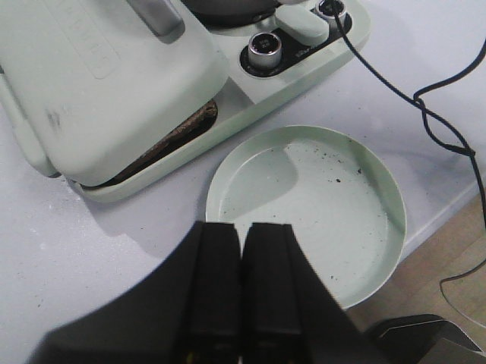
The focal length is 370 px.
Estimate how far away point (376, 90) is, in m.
0.434
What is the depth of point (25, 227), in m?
0.377
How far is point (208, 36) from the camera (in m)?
0.296
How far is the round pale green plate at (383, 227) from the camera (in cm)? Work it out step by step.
Actual size: about 18.3 cm
Opposite edges: (234, 150), (400, 257)
Size in pixels = sqrt((400 - 234)^2 + (257 - 150)^2) = 197 px
Distance from the camera = focal length * actual size / size in pixels = 370 * 18.3 / 197 = 34.4 cm
